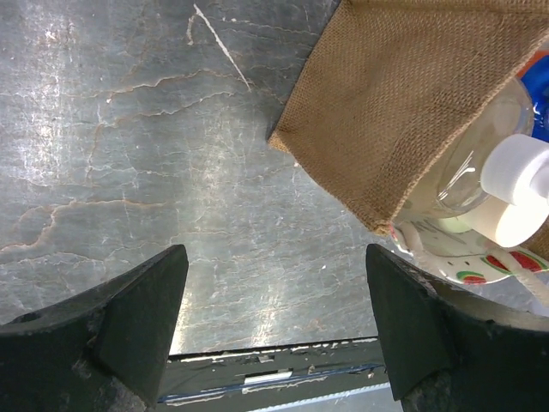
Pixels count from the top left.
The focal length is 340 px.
Seen from the camera, the counter at (x=129, y=130) lies at a depth of 24 cm.
The straight-line distance between the counter at (x=129, y=130) and the surface at (x=135, y=221) is 8 cm.
The camera is separated from the surface at (x=406, y=237) by 19 cm.
By my estimate, the surface at (x=487, y=13) is 17 cm from the camera.
The 3D distance between the surface at (x=226, y=66) and the surface at (x=419, y=154) comes to 16 cm.
The distance separating the surface at (x=406, y=237) and the surface at (x=487, y=13) is roughly 12 cm.
The direct distance between the surface at (x=488, y=381) and the surface at (x=272, y=301) works out to 33 cm.
